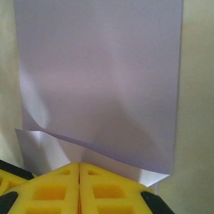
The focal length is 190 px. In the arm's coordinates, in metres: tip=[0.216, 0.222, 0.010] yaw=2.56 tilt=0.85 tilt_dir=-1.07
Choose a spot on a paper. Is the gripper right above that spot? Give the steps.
Paper: at (99, 71)
Where the gripper would land: (87, 169)
Error right in the image ≈ 0.008 m
Error up in the image ≈ 0.050 m
Image right, in the arm's axes = (cos(yaw), sin(yaw)) = (cos(2.56), sin(2.56)) = (-0.836, 0.549)
Image up, in the arm's axes = (-sin(yaw), cos(yaw)) = (-0.549, -0.836)
Move = error right × image right + error up × image up = 0.008 × (-0.836, 0.549) + 0.050 × (-0.549, -0.836) = (-0.034, -0.037) m
Goal = tip + move = (0.216, 0.222) + (-0.034, -0.037) = (0.182, 0.185) m
Length of the move = √((-0.034)² + (-0.037)²) = 0.050 m
Lined up (within 0.02 m)? 0.050 ≥ 0.02, so no
